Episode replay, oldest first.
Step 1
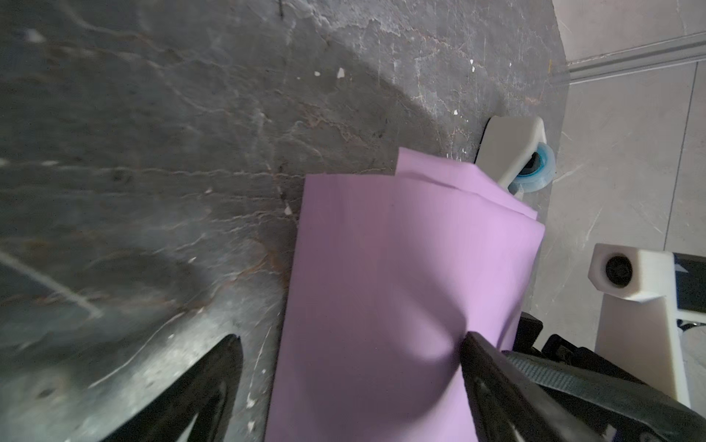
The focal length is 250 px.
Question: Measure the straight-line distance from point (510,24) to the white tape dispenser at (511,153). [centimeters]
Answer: 16.2

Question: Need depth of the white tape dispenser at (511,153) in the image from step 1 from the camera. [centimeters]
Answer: 24.8

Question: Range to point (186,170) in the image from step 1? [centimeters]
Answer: 9.6

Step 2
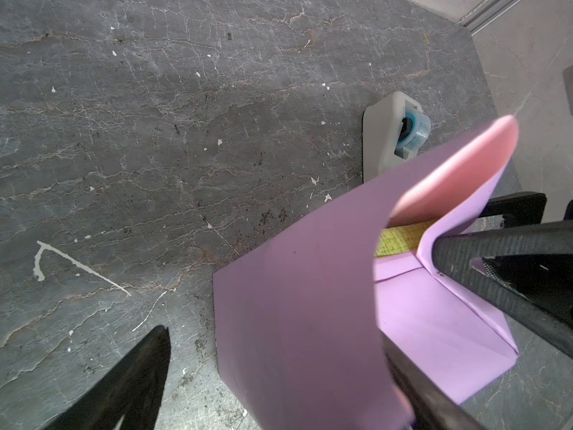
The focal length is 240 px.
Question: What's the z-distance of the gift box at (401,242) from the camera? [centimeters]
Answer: 13.0

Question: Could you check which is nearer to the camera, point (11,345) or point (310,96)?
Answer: point (11,345)

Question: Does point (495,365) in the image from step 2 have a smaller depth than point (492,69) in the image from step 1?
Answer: yes

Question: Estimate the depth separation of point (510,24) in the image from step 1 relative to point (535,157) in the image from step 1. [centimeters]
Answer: 4.3

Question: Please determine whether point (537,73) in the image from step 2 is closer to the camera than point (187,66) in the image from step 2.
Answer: no

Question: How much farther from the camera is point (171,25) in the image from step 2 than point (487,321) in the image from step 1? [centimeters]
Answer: 11.5

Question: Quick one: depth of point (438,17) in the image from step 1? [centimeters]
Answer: 19.4

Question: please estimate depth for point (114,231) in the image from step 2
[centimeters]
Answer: 17.2

